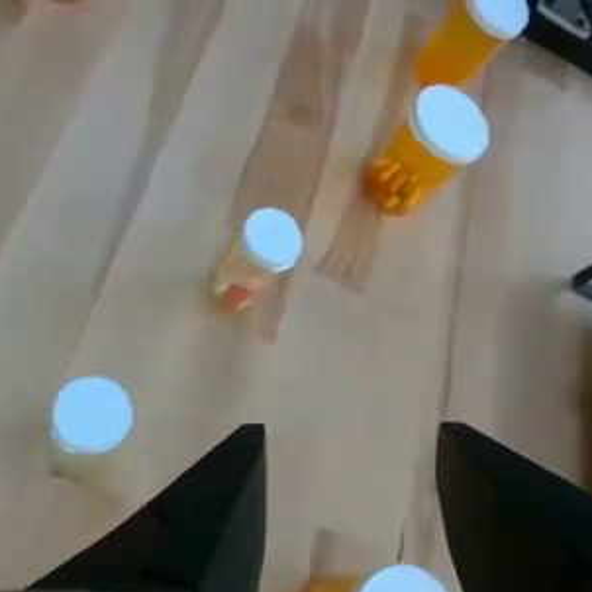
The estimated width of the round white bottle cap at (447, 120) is 4.6 cm.
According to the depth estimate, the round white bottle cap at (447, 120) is 33.2 cm from the camera.
